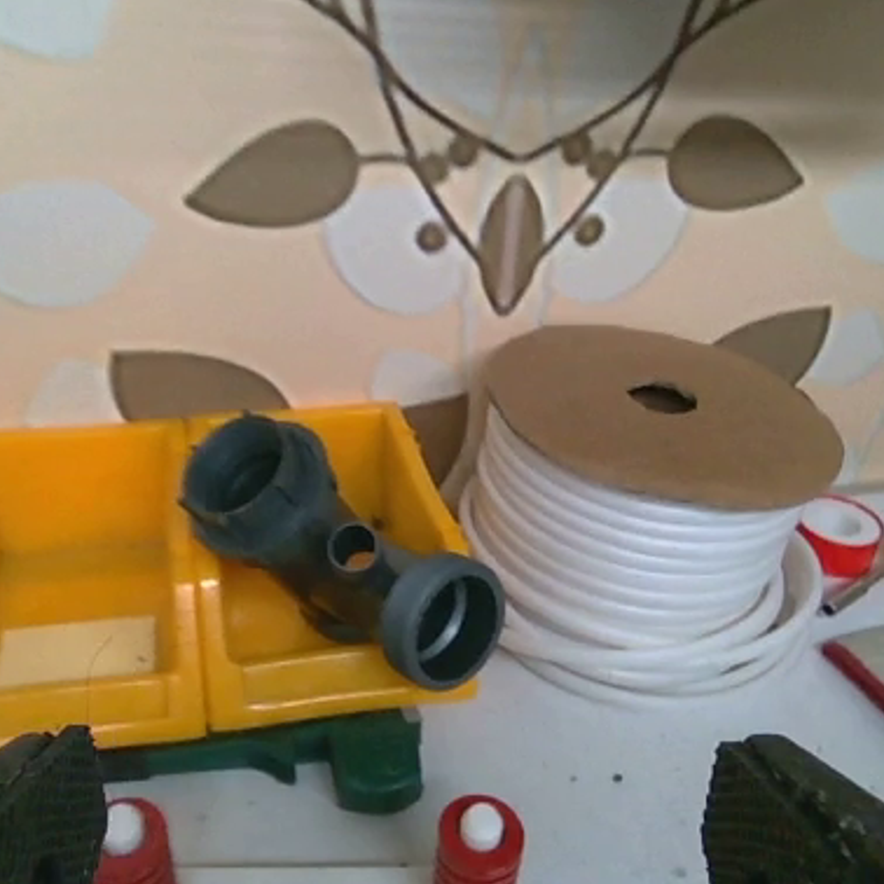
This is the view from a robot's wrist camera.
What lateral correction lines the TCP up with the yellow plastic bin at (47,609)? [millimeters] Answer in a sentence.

The left/right displacement of the yellow plastic bin at (47,609) relative to the tool tip is 192 millimeters left.

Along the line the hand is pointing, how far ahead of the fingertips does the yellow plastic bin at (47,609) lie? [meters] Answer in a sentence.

Looking down the gripper's axis, the fingertips are behind the yellow plastic bin at (47,609) by 0.32 meters.

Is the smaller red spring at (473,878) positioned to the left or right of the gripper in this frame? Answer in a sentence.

To center on the smaller red spring at (473,878), the arm must translate right.

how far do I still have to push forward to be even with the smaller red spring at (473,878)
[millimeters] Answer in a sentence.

The approach depth from the fingertips to the smaller red spring at (473,878) is about 140 millimeters.

